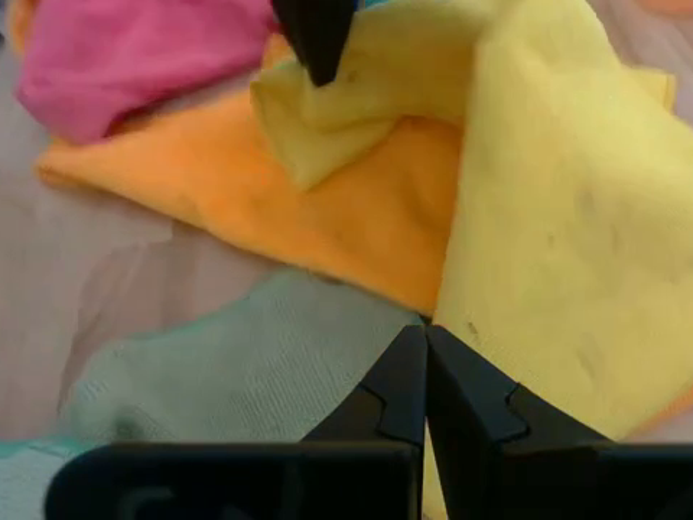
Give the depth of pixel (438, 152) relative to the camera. 0.246 meters.
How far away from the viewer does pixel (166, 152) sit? 0.281 meters.
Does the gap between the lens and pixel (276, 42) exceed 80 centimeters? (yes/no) No.
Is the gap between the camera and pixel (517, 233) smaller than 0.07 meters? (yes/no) No.
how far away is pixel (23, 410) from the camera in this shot 0.226 meters.
